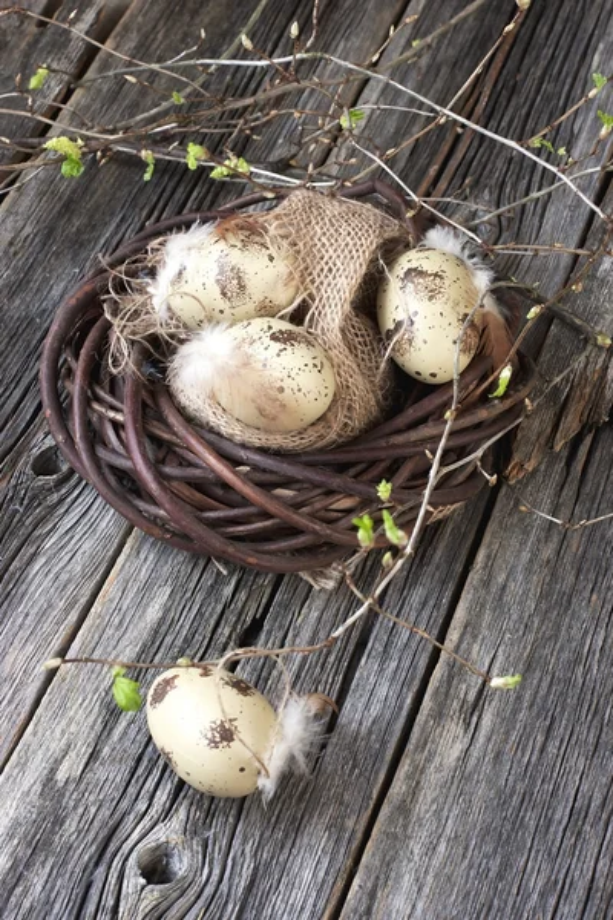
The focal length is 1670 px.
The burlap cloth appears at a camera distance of 43.4cm.
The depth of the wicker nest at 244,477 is 41.9cm.
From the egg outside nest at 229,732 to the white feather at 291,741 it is 2.0cm.
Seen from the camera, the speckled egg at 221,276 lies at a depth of 43.0cm.
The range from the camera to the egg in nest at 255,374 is 41.5cm.
